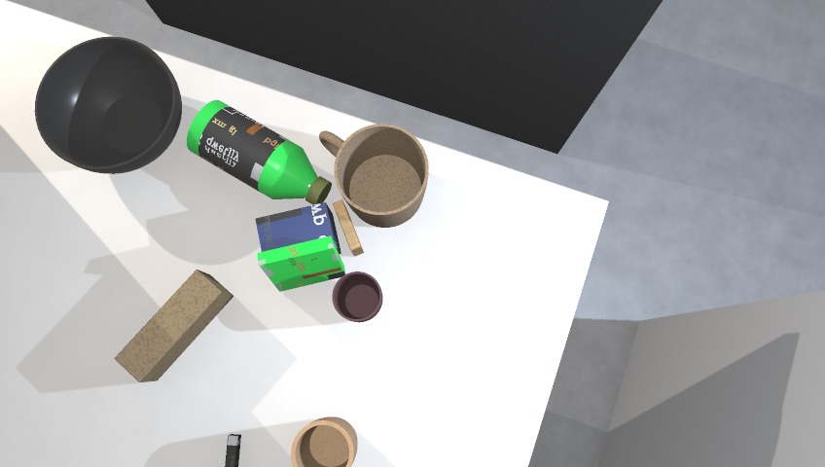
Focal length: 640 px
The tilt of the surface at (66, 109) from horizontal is 59°.
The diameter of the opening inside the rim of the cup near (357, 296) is 4.4 cm.
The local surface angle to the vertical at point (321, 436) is 90°.
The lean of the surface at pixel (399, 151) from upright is 4°.
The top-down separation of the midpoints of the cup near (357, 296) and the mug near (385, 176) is 12.4 cm.
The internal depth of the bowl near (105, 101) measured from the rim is 6.4 cm.
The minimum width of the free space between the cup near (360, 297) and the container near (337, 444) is 9.4 cm.
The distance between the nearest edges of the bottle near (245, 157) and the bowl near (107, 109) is 1.6 cm.
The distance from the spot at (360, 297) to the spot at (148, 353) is 21.6 cm.
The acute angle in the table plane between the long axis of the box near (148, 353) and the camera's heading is 43°.
